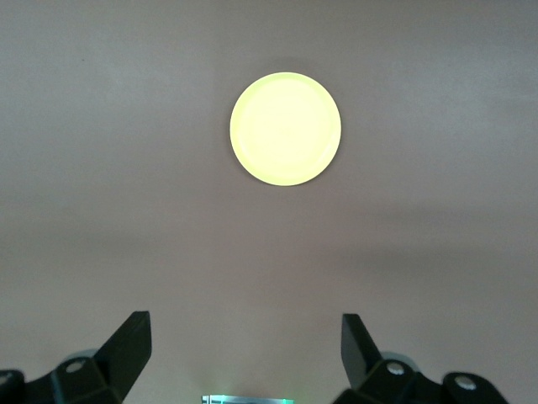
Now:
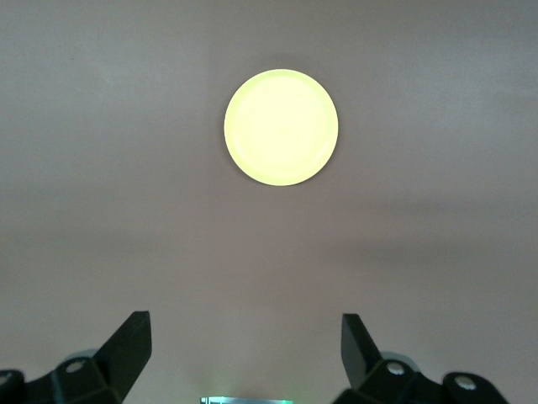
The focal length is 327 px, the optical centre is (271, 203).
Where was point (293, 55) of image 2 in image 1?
[298, 59]
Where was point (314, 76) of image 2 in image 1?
[318, 79]
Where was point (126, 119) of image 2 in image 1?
[134, 118]
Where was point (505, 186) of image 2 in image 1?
[504, 189]
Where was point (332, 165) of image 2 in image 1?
[334, 166]
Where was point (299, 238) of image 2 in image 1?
[302, 238]
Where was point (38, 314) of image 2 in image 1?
[42, 310]
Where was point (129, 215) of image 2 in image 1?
[134, 213]
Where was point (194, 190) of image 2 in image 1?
[199, 189]
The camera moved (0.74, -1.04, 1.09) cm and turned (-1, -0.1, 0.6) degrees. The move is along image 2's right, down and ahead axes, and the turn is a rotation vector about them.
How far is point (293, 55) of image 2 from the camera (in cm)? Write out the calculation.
Same point in image 1: (298, 59)
Lens distortion: small
With the camera's turn undone = (298, 59) rotated by (1, 0.1, -0.6) degrees = (297, 52)
Disparity in x = 297 - 293 = 4 px, too small to triangulate
Depth ≈ 51.6 cm
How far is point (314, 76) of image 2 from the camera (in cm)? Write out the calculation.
Same point in image 1: (318, 79)
Lens distortion: small
With the camera's turn undone = (318, 79) rotated by (1, 0.1, -0.6) degrees = (318, 72)
Disparity in x = 318 - 314 = 4 px, too small to triangulate
Depth ≈ 52.2 cm
